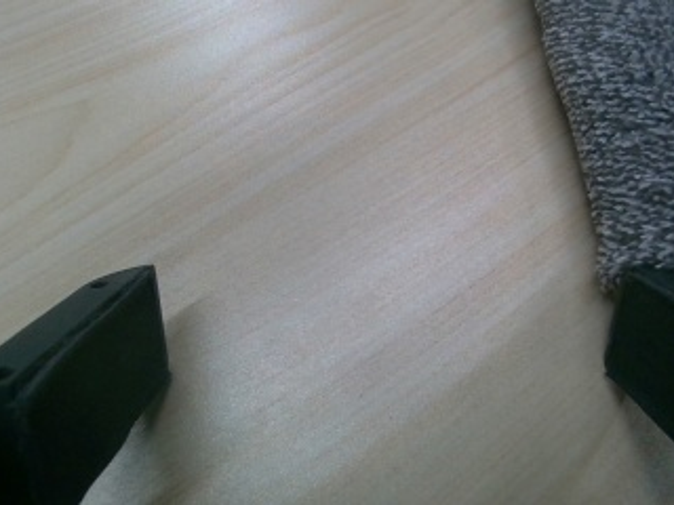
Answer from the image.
what's the real distance the surface at 190,360 to the surface at 489,451 Answer: 6.6 cm
Would the surface at 279,350 be more than 21 cm from the camera in this shot? Return a boolean. Answer: false
If you measured from the camera, how much farther would the surface at 392,131 be than the surface at 190,360? Answer: 2.8 cm
how far away is the surface at 662,158 from the camera in this shot Answer: 9.1 cm
please estimate depth for the surface at 542,53 Answer: 14.4 cm
Is the surface at 415,120 more than 30 cm from where the picture was taken? Return a boolean. Answer: false
